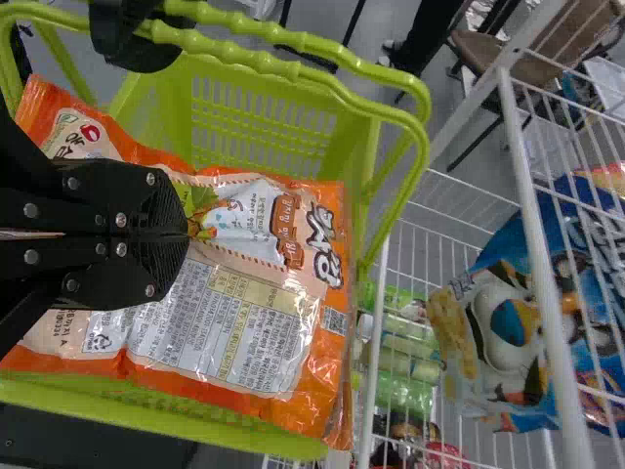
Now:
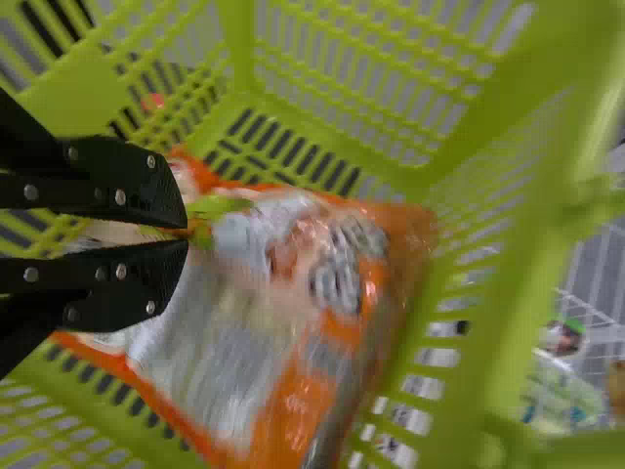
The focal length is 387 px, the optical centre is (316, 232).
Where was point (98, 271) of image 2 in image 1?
on the gripper
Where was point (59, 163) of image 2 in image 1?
on the gripper
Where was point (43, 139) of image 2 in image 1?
on the gripper
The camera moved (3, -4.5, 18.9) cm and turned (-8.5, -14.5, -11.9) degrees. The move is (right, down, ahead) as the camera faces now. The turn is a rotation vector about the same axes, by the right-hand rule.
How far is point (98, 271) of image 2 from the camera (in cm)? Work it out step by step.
Match in image 1: it moves with the camera, so can't triangulate
Depth by eye ≈ 11.7 cm
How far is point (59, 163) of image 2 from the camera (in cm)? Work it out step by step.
Match in image 1: it moves with the camera, so can't triangulate
Depth by eye ≈ 10.7 cm
